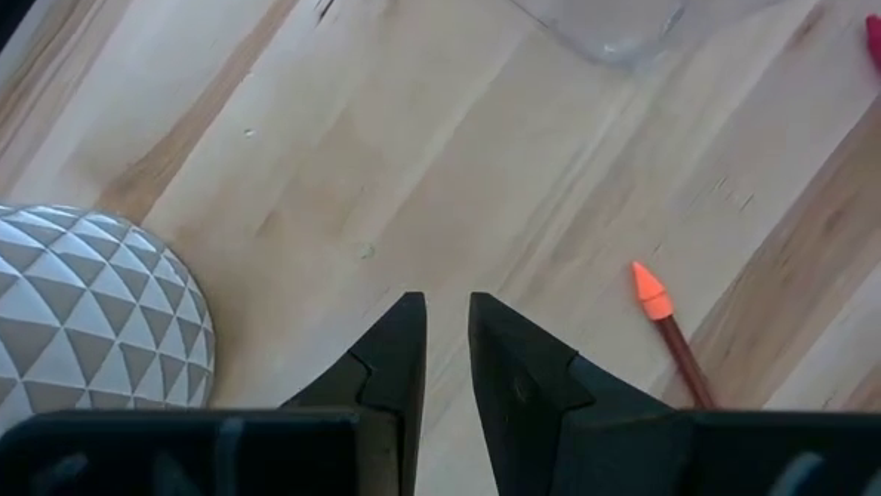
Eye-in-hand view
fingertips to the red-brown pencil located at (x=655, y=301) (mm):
126
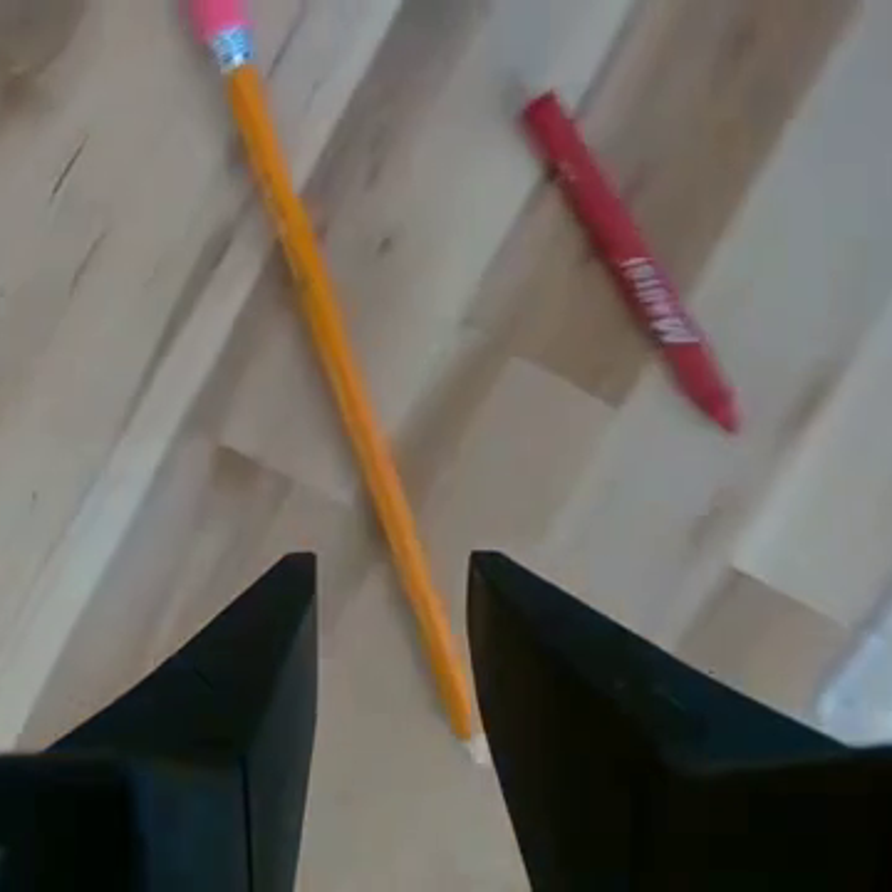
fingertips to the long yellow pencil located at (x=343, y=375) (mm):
81
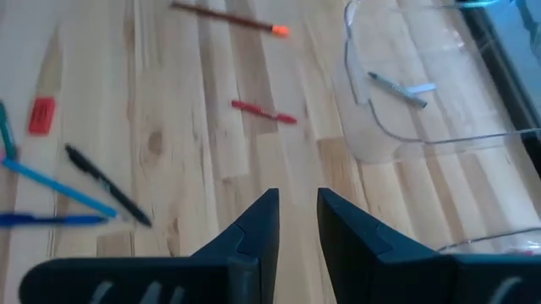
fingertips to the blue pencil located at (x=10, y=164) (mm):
380
